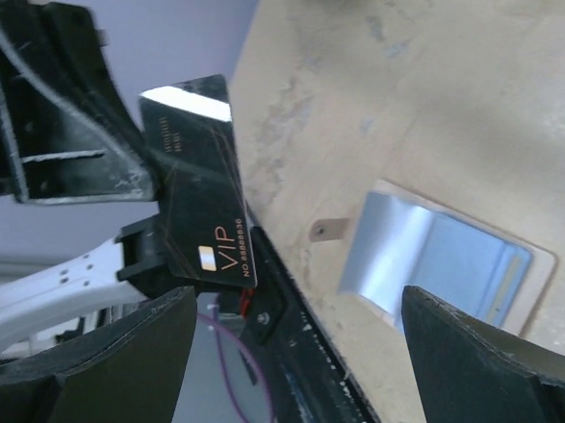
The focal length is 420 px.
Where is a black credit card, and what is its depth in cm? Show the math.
Pixel: (185, 107)
Edges: (180, 84), (212, 282)
Size in pixels = √((212 - 180)² + (282 - 84)²) = 201 px
Actual size ≈ 8.5 cm
Depth = focal length · actual size / size in pixels = 420 · 8.5 / 201 = 17.8 cm
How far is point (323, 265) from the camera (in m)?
0.418
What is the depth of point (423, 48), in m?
0.341
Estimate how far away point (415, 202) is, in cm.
32.8
